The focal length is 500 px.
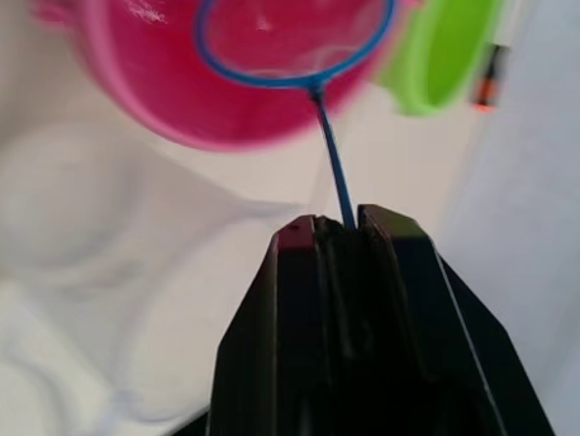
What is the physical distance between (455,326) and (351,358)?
13 mm

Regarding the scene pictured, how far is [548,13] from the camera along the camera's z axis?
537 mm

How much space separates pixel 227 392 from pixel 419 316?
2.5 cm

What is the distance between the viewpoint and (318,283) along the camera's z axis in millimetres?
66

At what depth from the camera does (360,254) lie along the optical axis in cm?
7.6

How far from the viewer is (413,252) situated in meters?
0.07

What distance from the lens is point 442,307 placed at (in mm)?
61

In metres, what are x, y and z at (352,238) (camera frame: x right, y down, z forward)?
(0.010, 0.003, 0.079)

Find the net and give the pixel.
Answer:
(293,12)

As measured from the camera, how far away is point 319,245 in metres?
0.07

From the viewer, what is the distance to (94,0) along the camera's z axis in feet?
0.41

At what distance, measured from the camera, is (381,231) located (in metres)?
0.07

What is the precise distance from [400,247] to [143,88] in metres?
0.11

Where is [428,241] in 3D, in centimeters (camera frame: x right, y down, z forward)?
(2.0, 0.3, 7.1)
